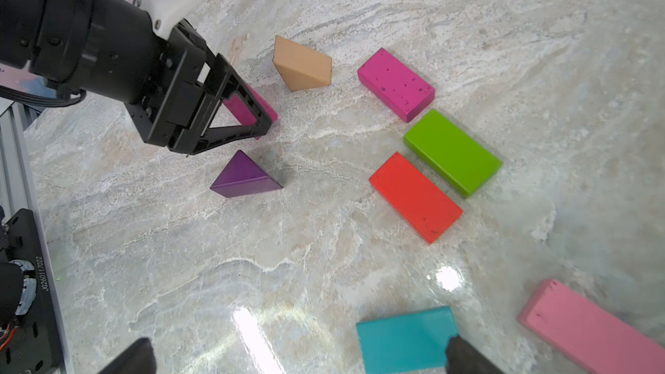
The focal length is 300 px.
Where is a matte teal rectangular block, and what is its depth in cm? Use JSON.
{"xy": [404, 343], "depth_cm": 18.7}
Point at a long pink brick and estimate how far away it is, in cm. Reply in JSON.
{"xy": [620, 356], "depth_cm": 15.4}
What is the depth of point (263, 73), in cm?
31.1
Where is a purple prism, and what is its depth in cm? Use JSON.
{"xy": [242, 179], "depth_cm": 24.6}
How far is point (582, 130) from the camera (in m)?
0.199
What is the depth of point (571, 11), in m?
0.224
